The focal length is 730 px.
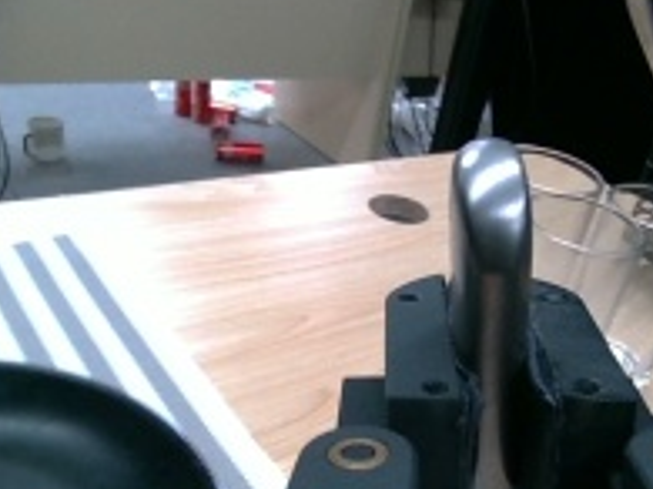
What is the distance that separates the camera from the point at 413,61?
2.12 metres

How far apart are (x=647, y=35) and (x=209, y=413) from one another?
0.35m

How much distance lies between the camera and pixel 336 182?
0.60 meters

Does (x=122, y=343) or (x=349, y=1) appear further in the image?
(x=349, y=1)

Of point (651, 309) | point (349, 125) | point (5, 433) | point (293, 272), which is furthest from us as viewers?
point (349, 125)

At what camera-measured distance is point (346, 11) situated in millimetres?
1931

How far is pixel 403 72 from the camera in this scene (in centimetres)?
211.1

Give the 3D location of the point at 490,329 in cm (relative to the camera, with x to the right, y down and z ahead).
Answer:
(2.0, 1.0, 8.4)

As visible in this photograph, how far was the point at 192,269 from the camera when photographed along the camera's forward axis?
0.46m

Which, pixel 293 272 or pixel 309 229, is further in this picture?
pixel 309 229

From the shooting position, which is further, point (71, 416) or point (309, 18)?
point (309, 18)

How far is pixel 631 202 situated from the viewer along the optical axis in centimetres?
39.7

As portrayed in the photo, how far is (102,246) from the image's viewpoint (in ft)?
1.54

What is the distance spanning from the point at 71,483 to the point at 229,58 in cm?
162.7

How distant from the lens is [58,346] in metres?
0.38

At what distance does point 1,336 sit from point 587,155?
4.543 ft

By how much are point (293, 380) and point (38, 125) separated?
1.84 m

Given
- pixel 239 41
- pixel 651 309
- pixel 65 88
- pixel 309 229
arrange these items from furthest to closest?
1. pixel 65 88
2. pixel 239 41
3. pixel 309 229
4. pixel 651 309

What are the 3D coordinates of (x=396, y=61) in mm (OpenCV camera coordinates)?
(203, -510, 2075)

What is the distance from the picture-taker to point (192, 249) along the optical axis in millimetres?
482

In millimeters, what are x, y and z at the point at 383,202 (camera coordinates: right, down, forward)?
(47, -33, 584)

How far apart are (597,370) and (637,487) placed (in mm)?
18

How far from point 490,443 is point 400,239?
0.45 metres
